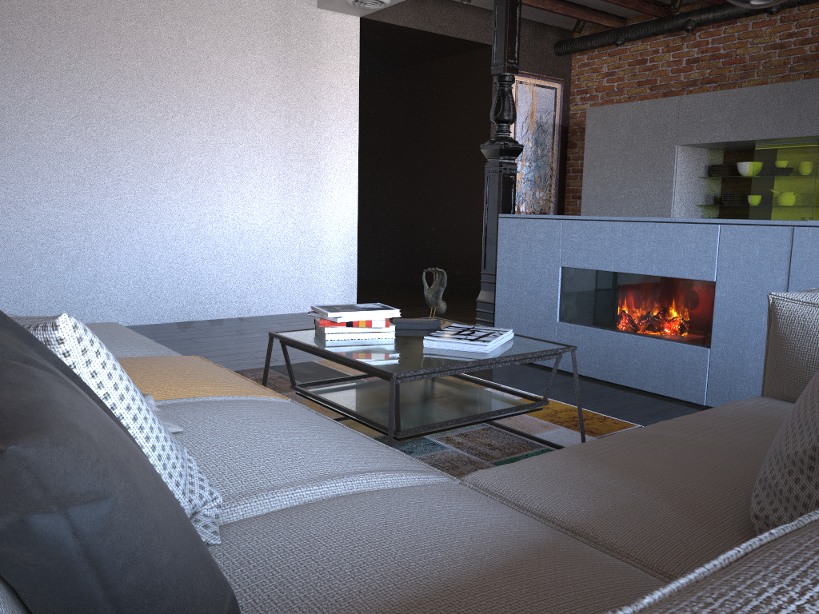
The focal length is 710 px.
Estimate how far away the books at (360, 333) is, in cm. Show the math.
Edge pixels: (318, 334), (395, 332)
True size ~ 27.4 cm
Size in the image = sqrt((395 - 318)**2 + (334 - 332)**2) = 77 px
Distance = focal length * true size / size in the image = 710 * 27.4 / 77 = 252.6 cm
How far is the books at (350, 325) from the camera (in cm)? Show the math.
Edge pixels: (315, 325), (395, 325)
True size ~ 28.5 cm
Size in the image = 395 - 315 = 80 px
Distance = focal length * true size / size in the image = 710 * 28.5 / 80 = 252.9 cm
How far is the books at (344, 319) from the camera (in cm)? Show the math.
Edge pixels: (310, 311), (396, 318)
True size ~ 30.3 cm
Size in the image = sqrt((396 - 310)**2 + (318 - 311)**2) = 86 px
Distance = focal length * true size / size in the image = 710 * 30.3 / 86 = 250.2 cm
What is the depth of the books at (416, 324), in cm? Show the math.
Edge pixels: (391, 322), (441, 323)
True size ~ 19.0 cm
Size in the image = sqrt((441 - 391)**2 + (323 - 322)**2) = 50 px
Distance = focal length * true size / size in the image = 710 * 19.0 / 50 = 269.8 cm
